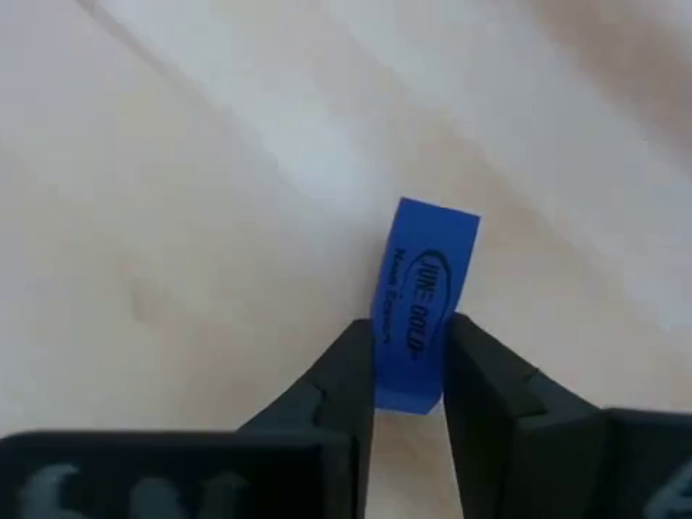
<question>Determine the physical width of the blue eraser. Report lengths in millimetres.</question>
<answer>approximately 17 millimeters</answer>
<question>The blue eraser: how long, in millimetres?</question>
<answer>approximately 47 millimeters</answer>
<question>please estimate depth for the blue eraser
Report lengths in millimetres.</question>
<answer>approximately 105 millimeters</answer>
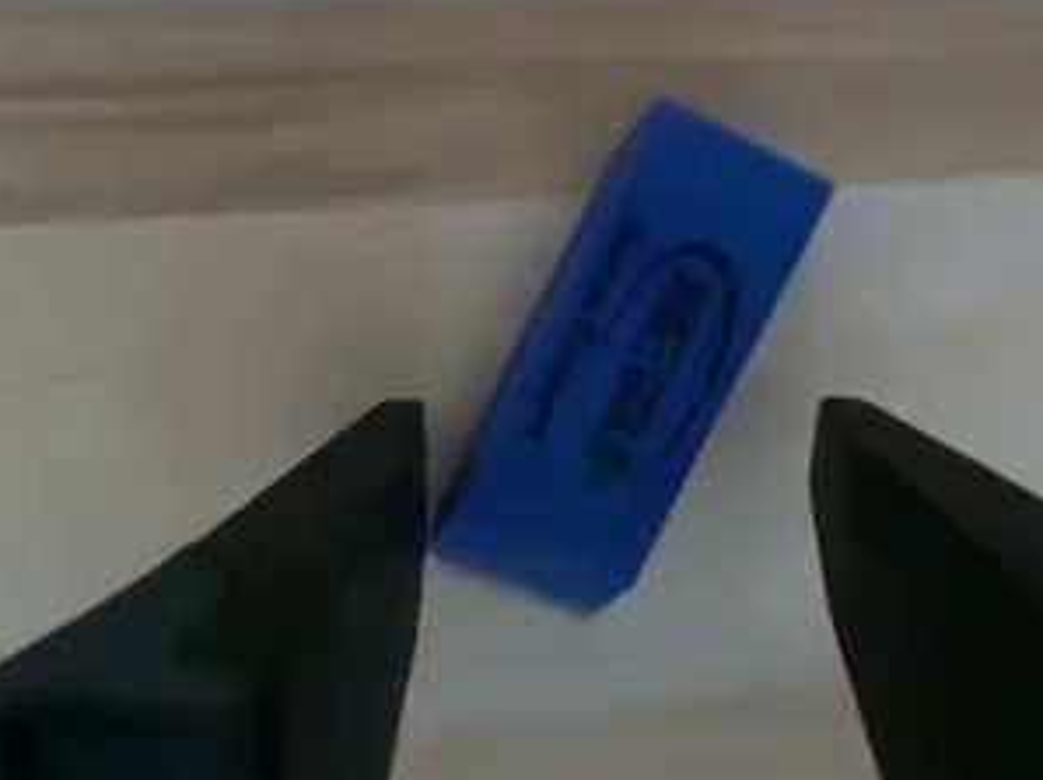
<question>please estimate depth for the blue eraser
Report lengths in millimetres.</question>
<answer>approximately 103 millimeters</answer>
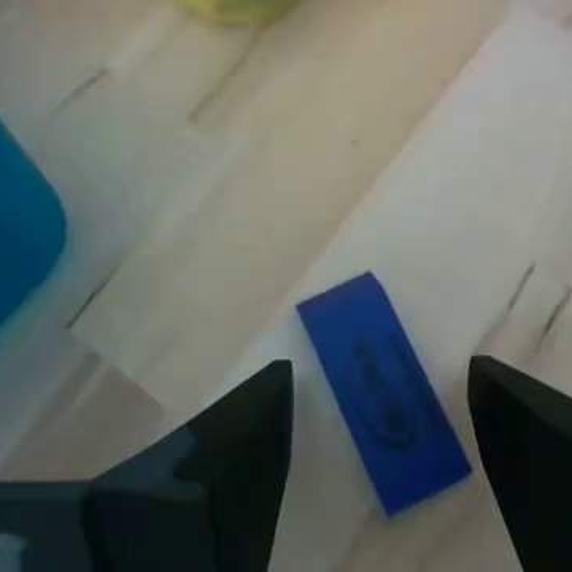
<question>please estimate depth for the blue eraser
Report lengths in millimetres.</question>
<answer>approximately 112 millimeters</answer>
